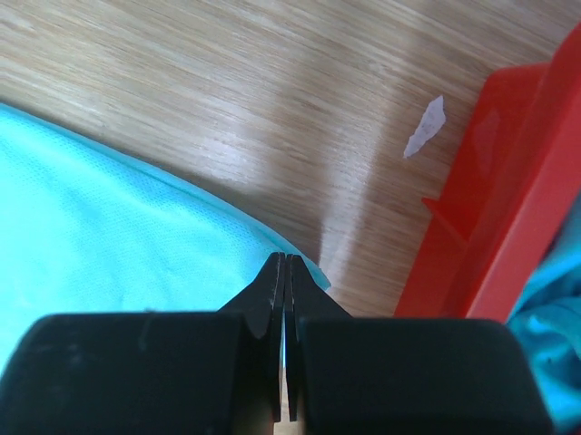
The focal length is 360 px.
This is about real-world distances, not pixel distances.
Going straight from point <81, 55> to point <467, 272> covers 16.6 centimetres.
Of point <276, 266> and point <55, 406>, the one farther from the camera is point <276, 266>.
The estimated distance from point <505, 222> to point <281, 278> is 6.4 centimetres.
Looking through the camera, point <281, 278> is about 11.1 centimetres away.
